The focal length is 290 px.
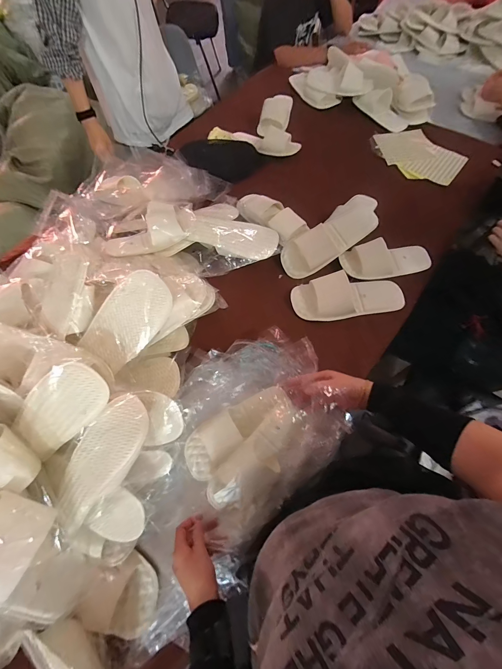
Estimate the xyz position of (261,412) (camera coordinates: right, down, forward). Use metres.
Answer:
(0.022, 0.159, 0.583)

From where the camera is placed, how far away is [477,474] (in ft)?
1.219

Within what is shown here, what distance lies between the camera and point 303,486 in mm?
535

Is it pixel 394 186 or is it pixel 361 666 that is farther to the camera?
pixel 394 186

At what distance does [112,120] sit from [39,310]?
924 millimetres

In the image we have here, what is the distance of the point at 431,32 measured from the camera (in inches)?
53.59

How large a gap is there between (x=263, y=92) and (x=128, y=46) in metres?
0.485

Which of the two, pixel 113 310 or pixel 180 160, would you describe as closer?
pixel 113 310

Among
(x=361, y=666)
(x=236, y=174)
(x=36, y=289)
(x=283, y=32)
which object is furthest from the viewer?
(x=283, y=32)

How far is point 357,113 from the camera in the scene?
3.486 ft

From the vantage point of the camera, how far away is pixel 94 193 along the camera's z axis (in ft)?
2.911

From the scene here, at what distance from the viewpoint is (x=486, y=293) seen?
2.674 ft

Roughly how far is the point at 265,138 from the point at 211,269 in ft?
1.880

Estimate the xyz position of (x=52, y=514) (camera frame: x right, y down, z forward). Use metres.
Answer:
(-0.280, 0.254, 0.403)

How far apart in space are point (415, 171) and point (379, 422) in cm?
86.7

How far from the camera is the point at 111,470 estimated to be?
0.423m

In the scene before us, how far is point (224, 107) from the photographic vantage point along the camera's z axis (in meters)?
1.154

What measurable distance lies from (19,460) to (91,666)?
312 mm

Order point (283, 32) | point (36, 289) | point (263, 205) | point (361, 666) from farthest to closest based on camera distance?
1. point (283, 32)
2. point (263, 205)
3. point (36, 289)
4. point (361, 666)

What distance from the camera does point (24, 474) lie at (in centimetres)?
40.7

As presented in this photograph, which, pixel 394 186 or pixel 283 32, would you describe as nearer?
pixel 394 186

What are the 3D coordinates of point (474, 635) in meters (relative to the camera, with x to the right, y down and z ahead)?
(0.134, 0.181, 0.171)

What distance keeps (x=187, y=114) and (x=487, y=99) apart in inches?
47.28
